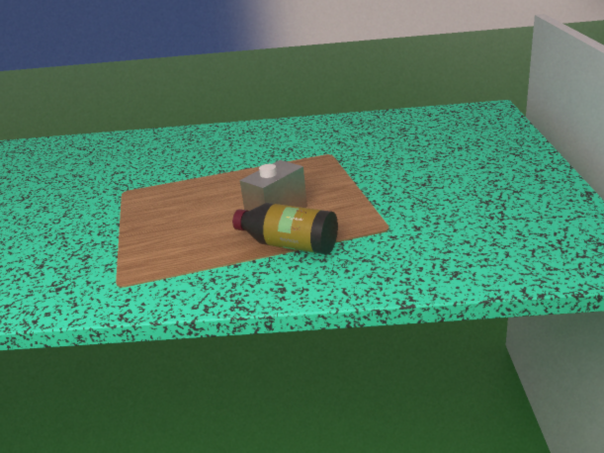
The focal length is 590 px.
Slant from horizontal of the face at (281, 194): 90 degrees
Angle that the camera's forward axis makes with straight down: 61 degrees
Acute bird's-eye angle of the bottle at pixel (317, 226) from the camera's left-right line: 25 degrees
